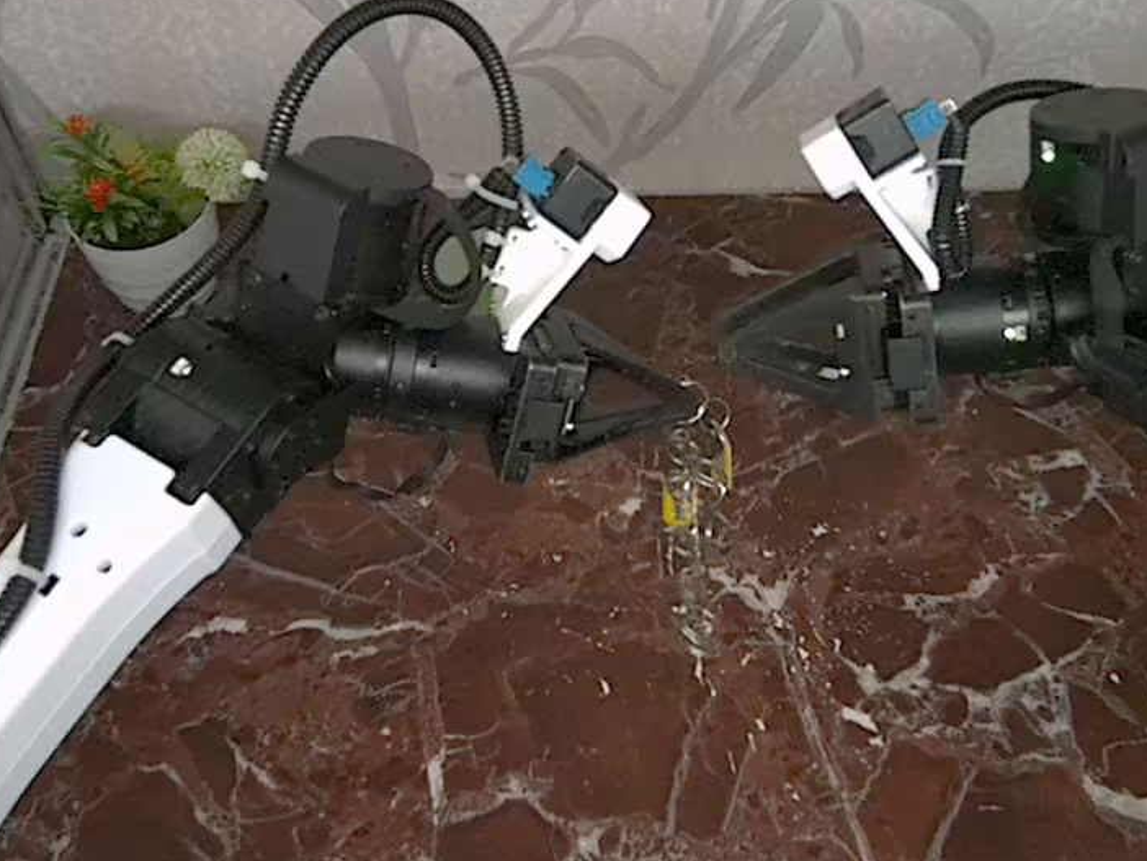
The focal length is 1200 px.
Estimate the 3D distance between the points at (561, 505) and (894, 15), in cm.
54.6
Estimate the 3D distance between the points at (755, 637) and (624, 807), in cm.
16.6
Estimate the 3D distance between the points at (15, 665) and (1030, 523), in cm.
81.9
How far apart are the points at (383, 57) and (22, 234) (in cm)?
44.2
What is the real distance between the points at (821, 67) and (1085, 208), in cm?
65.9
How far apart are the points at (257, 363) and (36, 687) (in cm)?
14.4
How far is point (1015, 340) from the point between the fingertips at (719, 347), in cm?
13.9
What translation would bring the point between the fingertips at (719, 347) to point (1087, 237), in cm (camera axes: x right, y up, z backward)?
15.3, 5.1, 7.2
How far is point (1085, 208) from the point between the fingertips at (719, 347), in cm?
18.1
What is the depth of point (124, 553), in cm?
44.6
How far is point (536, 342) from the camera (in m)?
0.54
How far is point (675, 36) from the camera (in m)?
1.13
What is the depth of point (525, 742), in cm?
88.3
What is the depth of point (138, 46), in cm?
112.4
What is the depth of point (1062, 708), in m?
0.90
